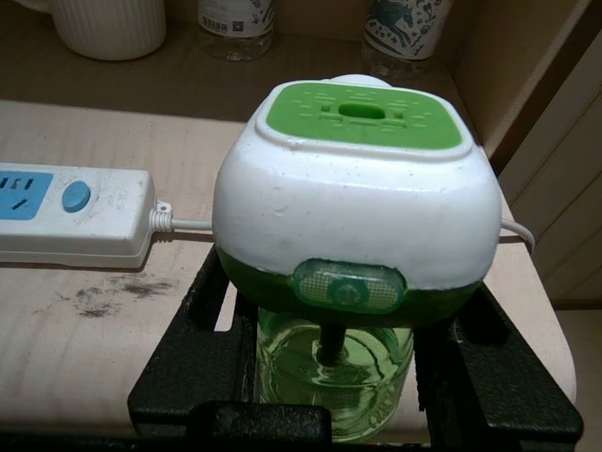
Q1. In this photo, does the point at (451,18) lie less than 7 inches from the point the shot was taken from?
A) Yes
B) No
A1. B

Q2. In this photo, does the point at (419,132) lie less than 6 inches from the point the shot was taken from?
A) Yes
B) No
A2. A

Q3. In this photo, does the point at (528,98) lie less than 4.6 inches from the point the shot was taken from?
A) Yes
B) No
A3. B

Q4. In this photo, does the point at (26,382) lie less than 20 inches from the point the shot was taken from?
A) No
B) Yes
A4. B

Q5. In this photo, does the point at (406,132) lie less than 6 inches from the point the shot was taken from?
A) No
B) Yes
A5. B

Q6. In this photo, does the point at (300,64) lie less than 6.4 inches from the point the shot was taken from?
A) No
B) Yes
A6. A

